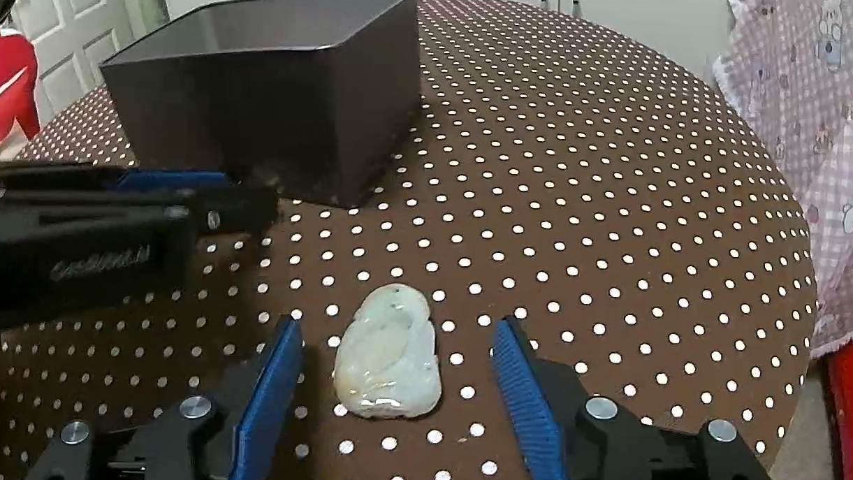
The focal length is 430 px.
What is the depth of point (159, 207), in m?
0.101
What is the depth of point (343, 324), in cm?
13.5
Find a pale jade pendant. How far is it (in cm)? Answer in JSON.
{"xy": [389, 364], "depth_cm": 11.3}
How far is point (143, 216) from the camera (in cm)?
9.1
